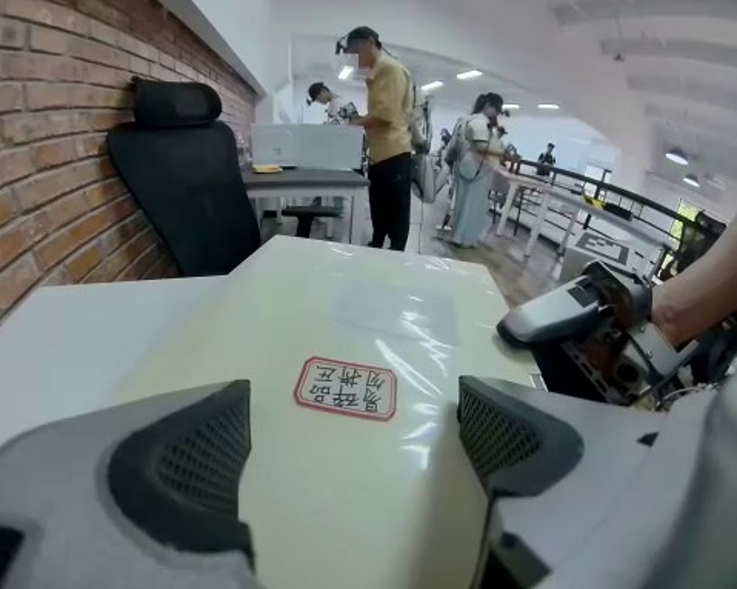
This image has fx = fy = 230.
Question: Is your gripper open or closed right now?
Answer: Your gripper is open.

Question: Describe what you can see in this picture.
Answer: A gripper is held over a glossy pale yellow surface with a red-bordered label on it, in a bright room with a brick wall, a black office chair and several people standing at tables.

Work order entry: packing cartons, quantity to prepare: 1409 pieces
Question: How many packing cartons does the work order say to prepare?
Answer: The work order says to prepare 1409 pieces.

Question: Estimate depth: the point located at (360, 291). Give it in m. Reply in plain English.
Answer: In this image, the depth of the point located at (360, 291) is roughly 0.14 m.

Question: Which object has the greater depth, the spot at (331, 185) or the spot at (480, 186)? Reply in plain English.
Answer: Of the spot at (331, 185) and the spot at (480, 186), the more distant from the viewpoint is the spot at (480, 186).

